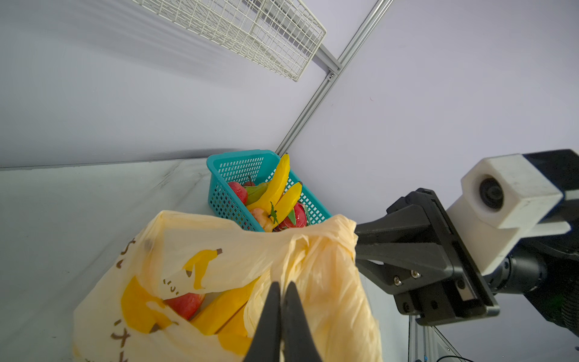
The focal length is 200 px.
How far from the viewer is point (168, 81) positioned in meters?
0.391

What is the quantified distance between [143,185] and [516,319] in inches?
40.04

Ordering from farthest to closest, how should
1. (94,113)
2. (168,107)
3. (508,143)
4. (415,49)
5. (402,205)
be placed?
1. (415,49)
2. (508,143)
3. (168,107)
4. (94,113)
5. (402,205)

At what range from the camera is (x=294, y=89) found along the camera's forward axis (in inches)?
26.93

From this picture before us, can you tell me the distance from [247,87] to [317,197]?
49.5 cm

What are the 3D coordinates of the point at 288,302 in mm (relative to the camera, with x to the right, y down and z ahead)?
(2, 44, 78)

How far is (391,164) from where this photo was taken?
0.695 meters

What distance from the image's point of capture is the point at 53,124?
0.316 metres

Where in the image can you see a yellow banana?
[219, 310]

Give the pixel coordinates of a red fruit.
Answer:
(185, 304)

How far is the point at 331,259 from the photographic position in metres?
0.106

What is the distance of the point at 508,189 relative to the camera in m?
0.111

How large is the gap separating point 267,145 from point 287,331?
77.9 centimetres

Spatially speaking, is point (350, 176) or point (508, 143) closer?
point (508, 143)

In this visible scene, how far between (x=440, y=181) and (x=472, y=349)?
504 mm

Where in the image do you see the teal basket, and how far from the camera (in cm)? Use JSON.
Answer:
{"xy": [219, 194], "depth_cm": 42.2}

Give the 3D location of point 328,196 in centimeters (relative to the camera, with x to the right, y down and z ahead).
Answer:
(17.9, 7.0, 82.9)

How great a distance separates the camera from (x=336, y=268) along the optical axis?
10.4cm

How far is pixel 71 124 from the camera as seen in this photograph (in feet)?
1.083

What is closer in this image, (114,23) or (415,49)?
(114,23)
